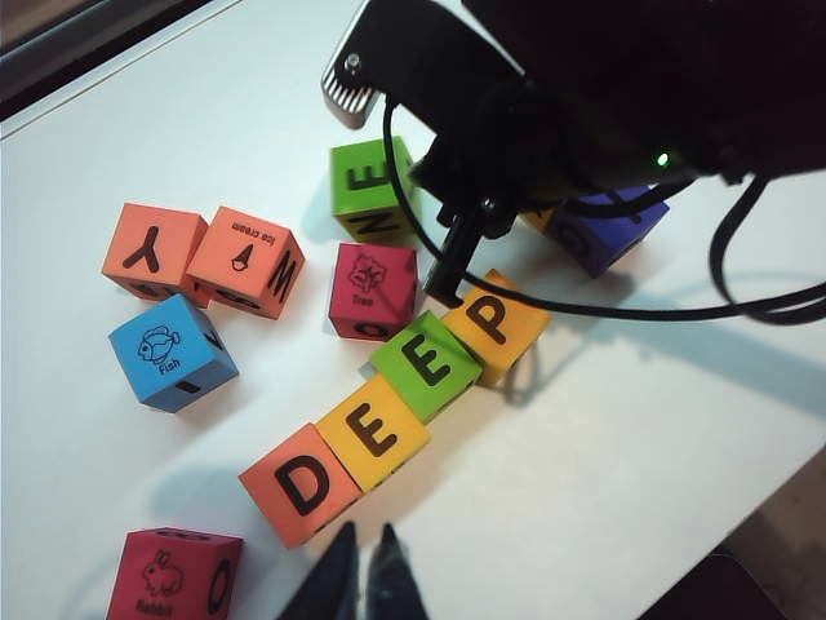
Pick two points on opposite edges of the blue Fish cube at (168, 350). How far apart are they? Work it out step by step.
Actual size ≈ 6.8 cm
Edges: (146, 312), (197, 400)
Size in pixels = sqrt((197 - 146)^2 + (400 - 312)^2) = 102 px
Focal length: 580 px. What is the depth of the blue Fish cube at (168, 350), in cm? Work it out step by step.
Distance = focal length * actual size / size in pixels = 580 * 6.8 / 102 = 38.7 cm
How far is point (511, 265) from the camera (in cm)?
42.9
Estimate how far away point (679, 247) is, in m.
0.432
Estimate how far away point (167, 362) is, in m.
0.356
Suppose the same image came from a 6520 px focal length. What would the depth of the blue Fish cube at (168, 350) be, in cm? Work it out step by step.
Distance = focal length * actual size / size in pixels = 6520 * 6.8 / 102 = 434.7 cm
